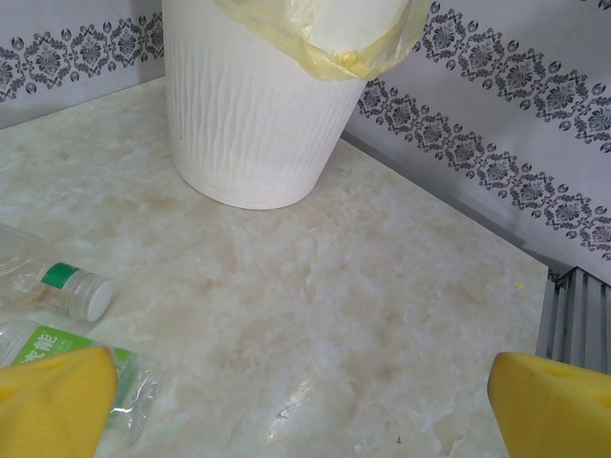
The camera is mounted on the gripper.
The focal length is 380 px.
[request] Pixel <325, 411> further away than pixel <516, 299>? (yes/no)
[reply] no
[request] Pixel <505, 371> further away than pixel <444, 156>? (yes/no)
[reply] no
[request] Pixel <150, 96> further away than pixel <346, 232>? (yes/no)
[reply] yes
[request] What depth would a depth sensor at the camera report for pixel <481, 342>?
[reply] about 454 mm
